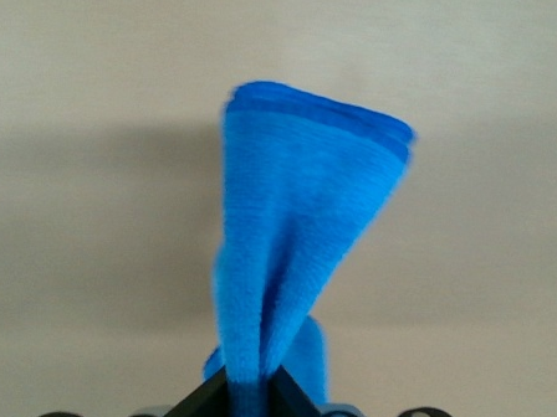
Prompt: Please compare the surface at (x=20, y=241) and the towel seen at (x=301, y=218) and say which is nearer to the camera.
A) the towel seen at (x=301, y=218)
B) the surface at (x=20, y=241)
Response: A)

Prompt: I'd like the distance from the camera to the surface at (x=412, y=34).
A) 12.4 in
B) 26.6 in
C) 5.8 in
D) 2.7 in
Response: A)

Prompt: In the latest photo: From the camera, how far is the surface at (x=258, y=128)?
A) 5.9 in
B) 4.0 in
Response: A)

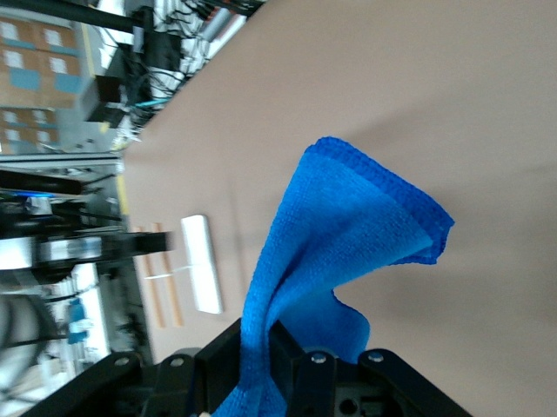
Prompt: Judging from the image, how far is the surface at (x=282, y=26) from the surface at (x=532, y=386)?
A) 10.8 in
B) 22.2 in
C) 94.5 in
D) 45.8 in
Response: B)

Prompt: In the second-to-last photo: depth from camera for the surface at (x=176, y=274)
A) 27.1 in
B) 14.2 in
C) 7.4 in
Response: B)

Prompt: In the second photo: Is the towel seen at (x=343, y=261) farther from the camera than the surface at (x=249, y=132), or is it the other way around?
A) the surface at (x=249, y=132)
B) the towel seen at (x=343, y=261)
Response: A)

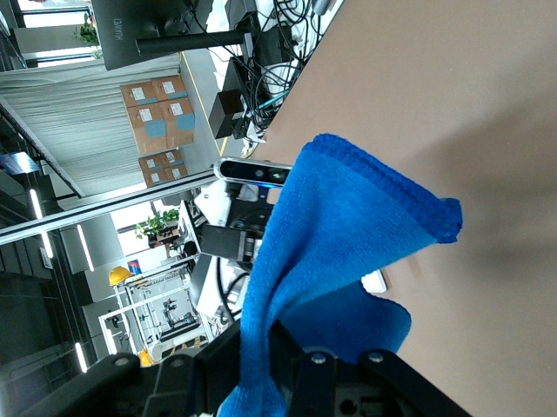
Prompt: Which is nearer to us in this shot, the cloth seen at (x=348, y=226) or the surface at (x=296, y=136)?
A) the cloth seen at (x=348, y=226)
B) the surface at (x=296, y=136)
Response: A)

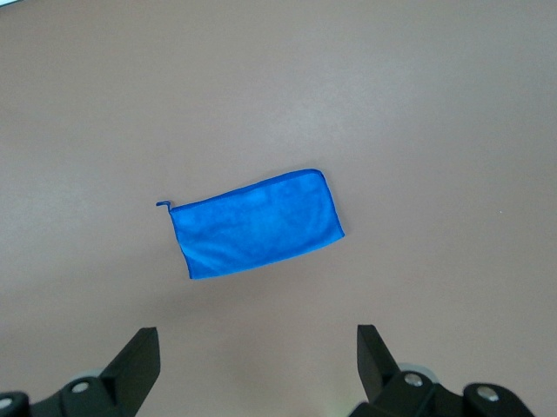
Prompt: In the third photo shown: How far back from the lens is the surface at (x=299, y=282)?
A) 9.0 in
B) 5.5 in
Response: B)

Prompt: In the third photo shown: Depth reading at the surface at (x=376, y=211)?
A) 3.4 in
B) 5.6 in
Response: B)

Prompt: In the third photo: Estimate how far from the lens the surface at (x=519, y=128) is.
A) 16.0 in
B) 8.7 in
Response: A)

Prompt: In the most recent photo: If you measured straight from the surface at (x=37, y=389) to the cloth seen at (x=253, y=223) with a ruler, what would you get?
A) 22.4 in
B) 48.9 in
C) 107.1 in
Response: A)

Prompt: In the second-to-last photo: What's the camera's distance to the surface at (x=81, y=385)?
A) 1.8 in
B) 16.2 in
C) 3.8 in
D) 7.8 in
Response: C)

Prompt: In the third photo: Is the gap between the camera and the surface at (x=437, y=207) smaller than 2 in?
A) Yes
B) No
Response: B)

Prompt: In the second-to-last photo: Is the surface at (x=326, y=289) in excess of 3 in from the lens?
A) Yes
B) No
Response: A)

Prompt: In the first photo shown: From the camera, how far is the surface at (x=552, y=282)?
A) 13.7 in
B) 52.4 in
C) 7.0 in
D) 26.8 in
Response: A)

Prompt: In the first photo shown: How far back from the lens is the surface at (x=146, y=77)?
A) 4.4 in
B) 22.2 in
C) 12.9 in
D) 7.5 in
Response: C)

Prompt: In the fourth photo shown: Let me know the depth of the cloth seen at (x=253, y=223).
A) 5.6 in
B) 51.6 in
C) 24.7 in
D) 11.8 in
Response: C)

